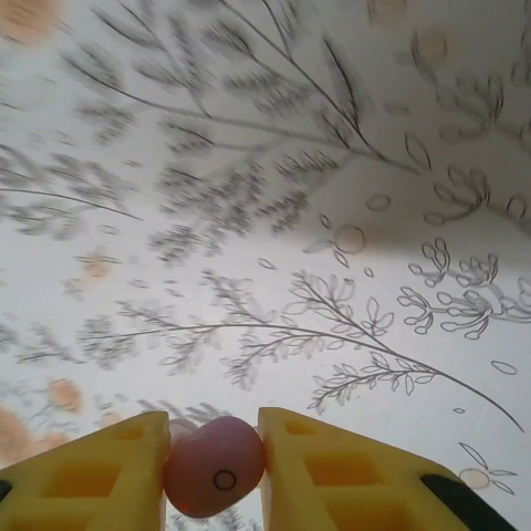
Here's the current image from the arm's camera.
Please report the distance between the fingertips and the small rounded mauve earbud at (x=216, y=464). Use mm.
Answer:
Estimated at 15 millimeters.
